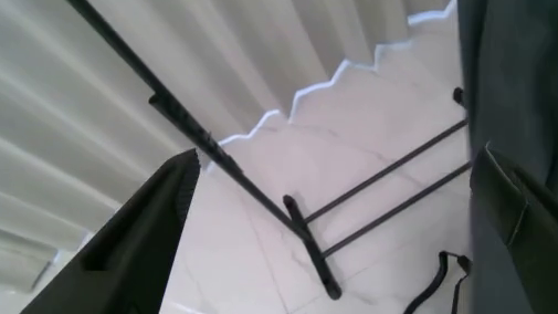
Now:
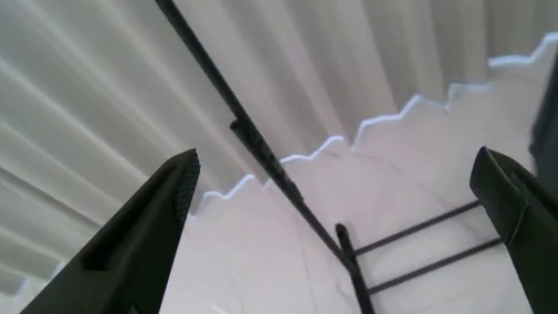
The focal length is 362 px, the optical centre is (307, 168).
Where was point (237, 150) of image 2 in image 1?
[171, 138]
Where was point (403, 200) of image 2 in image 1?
[345, 163]
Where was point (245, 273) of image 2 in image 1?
[200, 261]
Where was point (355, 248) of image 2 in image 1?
[305, 216]
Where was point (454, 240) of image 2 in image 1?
[396, 192]
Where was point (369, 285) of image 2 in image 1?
[323, 249]
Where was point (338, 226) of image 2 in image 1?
[286, 197]
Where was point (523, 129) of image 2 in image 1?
[448, 82]
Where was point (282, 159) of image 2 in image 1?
[220, 141]
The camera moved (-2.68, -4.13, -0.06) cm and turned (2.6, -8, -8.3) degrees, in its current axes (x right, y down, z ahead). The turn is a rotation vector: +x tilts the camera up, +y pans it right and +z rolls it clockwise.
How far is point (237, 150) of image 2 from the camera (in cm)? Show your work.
Same point in image 1: (171, 138)
Lens distortion: small
Without the rotation = (171, 138) rotated by (-2.6, 8, 8.3) degrees = (231, 140)
Disparity in y = 140 − 150 = -10 px
Pixels from centre = 140 − 168 = -28 px
Depth = (focal length × move down − pixels from centre × move ahead) / disparity = (362 × (-4.13) − (-28) × (-0.06)) / (-10) = (-1495.06 − 1.68) / (-10) = -1496.74 / (-10) = 149.7 cm
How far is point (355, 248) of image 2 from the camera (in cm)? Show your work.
Same point in image 1: (305, 216)
Lens distortion: small
Without the rotation = (305, 216) rotated by (-2.6, 8, 8.3) degrees = (348, 236)
Disparity in y = 236 − 248 = -12 px
Pixels from centre = 236 − 168 = 68 px
Depth = (focal length × move down − pixels from centre × move ahead) / disparity = (362 × (-4.13) − 68 × (-0.06)) / (-12) = (-1495.06 − (-4.08)) / (-12) = -1490.98 / (-12) = 124.2 cm
